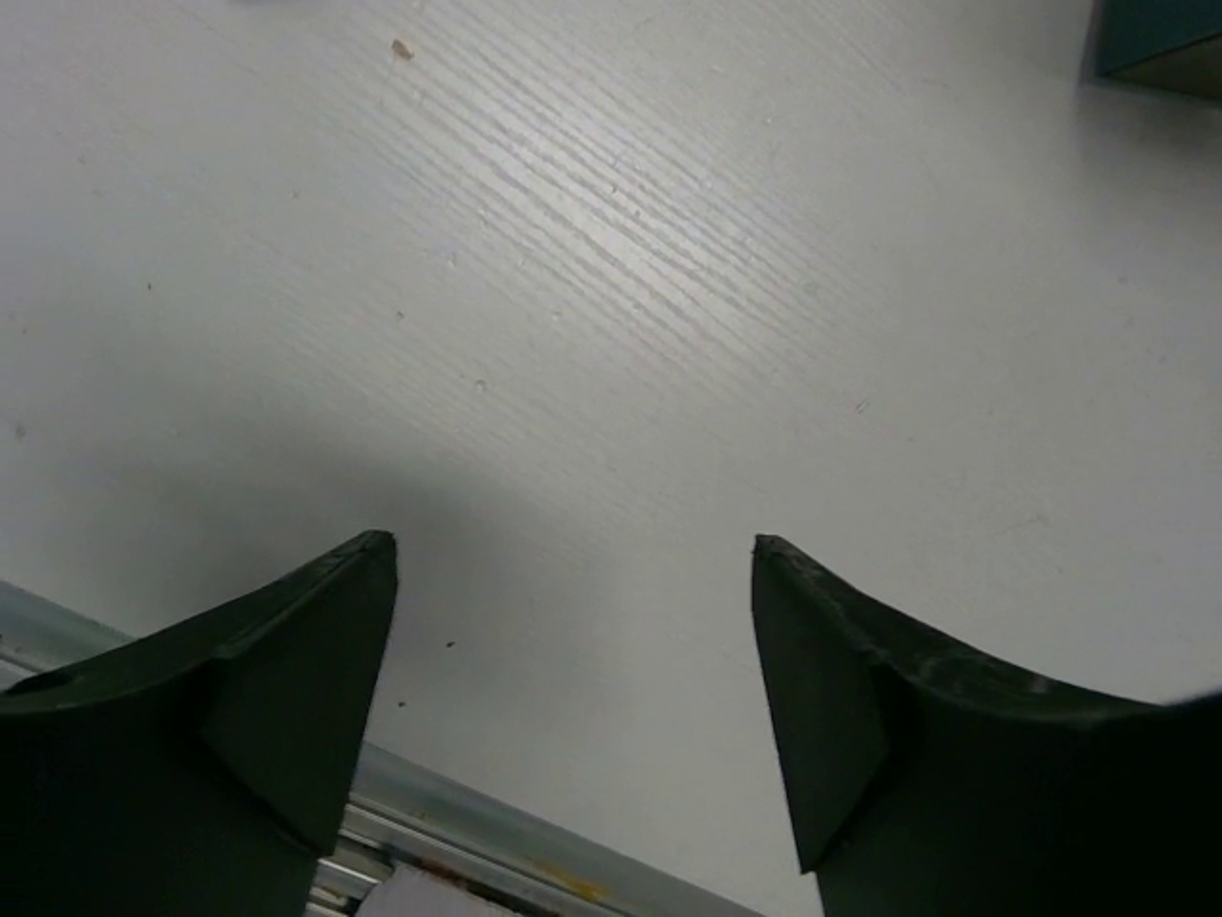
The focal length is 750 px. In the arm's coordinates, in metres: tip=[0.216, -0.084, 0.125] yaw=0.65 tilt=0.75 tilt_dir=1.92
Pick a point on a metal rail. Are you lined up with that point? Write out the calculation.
Metal rail: pixel (478, 822)
Going straight down, the gripper lands at: (495, 457)
Offset right in the image ≈ -0.010 m
Offset up in the image ≈ -0.143 m
Image right, in the arm's axes = (cos(yaw), sin(yaw)) = (cos(0.65), sin(0.65)) = (0.796, 0.605)
Image up, in the arm's axes = (-sin(yaw), cos(yaw)) = (-0.605, 0.796)
Move = offset right × image right + offset up × image up = -0.010 × (0.796, 0.605) + (-0.143) × (-0.605, 0.796) = (0.079, -0.120) m
New position = tip + move = (0.216, -0.084) + (0.079, -0.120) = (0.295, -0.204) m
Length of the move = √(0.079² + (-0.120)²) = 0.144 m
Lined up (within 0.02 m)? 0.144 ≥ 0.02, so no
